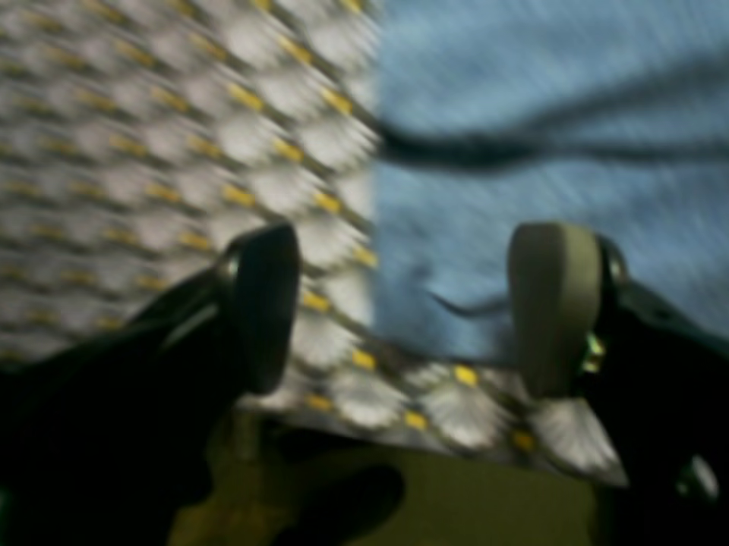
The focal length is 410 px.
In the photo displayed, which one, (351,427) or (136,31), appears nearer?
(351,427)

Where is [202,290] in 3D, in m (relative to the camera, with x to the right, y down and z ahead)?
(-0.031, 0.003, 0.083)

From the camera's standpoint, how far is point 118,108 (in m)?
0.205

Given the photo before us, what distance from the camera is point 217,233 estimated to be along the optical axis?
0.185 m

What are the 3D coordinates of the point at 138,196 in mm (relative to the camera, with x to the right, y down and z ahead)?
(-101, -35, 199)

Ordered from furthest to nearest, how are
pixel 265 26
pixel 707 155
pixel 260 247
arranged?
pixel 265 26 → pixel 707 155 → pixel 260 247

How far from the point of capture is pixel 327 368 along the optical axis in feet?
0.547

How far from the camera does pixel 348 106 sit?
6.70 inches

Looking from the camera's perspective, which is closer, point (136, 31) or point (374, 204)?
point (374, 204)

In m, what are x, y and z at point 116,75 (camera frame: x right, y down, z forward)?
(-0.115, -0.092, 0.206)

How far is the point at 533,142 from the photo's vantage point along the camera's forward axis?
0.146 meters

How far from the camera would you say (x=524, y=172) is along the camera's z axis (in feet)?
0.484

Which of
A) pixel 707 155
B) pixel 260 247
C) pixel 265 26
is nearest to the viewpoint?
pixel 260 247

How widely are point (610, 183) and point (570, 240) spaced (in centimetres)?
8.1

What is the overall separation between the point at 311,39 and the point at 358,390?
0.478 feet

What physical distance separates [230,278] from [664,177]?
0.466ft

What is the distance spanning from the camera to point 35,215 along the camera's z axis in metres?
0.218

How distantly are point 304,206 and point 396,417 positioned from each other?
0.092 metres

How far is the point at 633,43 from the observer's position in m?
0.135

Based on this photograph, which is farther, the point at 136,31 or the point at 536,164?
the point at 136,31

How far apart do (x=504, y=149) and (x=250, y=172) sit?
0.105 m

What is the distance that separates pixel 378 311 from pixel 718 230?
0.401ft

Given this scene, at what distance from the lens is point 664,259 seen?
0.131 m
